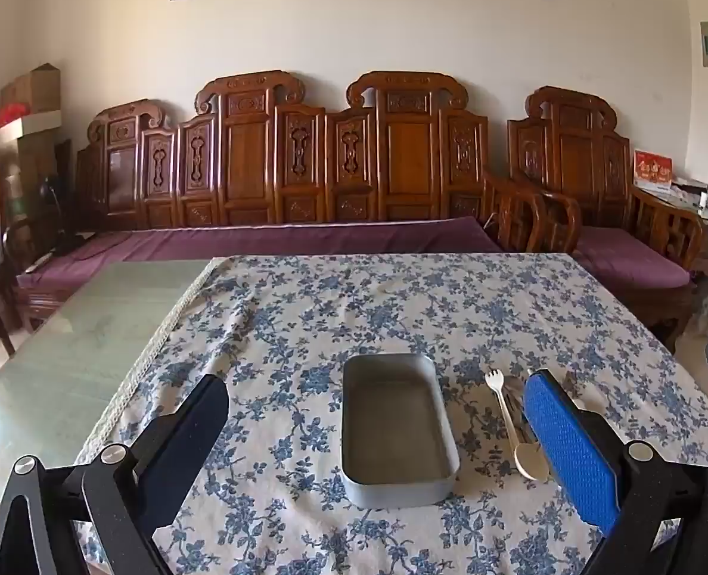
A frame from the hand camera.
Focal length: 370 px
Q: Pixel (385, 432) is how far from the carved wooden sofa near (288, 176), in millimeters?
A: Close to 1285 mm.
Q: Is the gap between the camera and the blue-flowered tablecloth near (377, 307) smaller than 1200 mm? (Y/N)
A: Y
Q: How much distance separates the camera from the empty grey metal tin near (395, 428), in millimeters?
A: Close to 443 mm.
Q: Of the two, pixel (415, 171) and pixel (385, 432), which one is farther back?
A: Pixel (415, 171) is farther.
